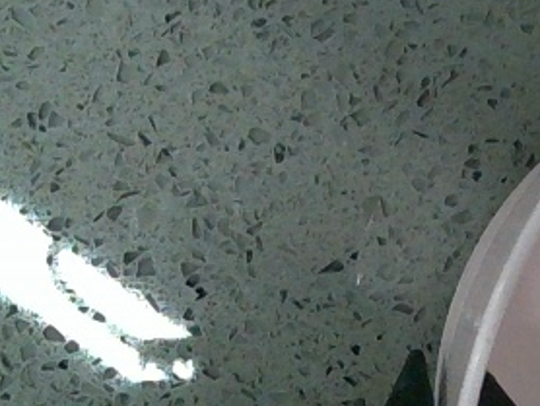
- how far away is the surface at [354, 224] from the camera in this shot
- 12.7 centimeters
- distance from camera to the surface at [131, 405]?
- 12.9 centimeters
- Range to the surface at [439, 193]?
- 12.6 centimeters
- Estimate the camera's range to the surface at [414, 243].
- 12.6 centimeters
